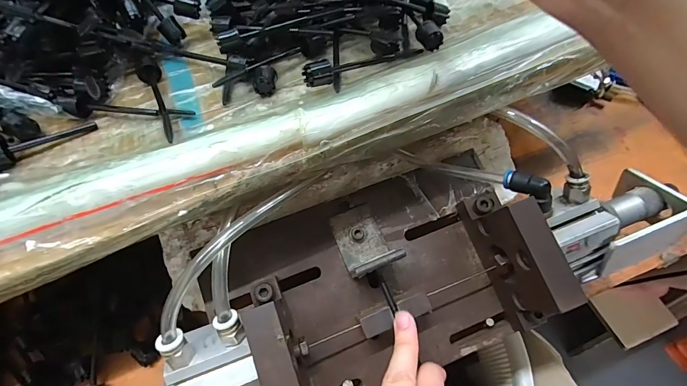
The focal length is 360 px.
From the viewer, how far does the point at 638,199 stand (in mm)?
271

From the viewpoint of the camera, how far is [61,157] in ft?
0.723

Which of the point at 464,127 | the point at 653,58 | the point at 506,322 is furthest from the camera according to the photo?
the point at 464,127

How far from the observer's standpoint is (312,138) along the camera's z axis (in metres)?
0.209

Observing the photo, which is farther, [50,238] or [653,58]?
[50,238]

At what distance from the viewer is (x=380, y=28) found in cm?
27.5

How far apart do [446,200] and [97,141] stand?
0.255 meters

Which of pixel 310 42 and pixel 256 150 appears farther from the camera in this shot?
pixel 310 42

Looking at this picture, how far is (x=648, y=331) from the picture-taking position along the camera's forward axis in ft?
2.521

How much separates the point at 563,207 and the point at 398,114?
0.438 ft

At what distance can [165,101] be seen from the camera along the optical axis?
0.792ft

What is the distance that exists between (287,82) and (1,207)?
6.85 inches

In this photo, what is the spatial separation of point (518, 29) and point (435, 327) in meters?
0.220

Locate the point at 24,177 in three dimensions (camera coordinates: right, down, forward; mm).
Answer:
(-186, -9, 209)

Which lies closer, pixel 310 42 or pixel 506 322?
pixel 310 42

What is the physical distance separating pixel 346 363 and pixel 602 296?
802mm

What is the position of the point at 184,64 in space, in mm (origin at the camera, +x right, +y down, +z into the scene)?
(-116, -94, 262)

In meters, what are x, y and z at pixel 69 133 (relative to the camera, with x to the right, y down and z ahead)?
(-0.177, -0.039, 0.233)

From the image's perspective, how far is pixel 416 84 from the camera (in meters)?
0.220

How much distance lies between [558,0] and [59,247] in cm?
27.4

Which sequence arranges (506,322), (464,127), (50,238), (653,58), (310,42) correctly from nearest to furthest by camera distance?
(653,58) < (50,238) < (310,42) < (506,322) < (464,127)

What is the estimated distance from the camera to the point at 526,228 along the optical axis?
224mm

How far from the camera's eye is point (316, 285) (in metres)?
0.273
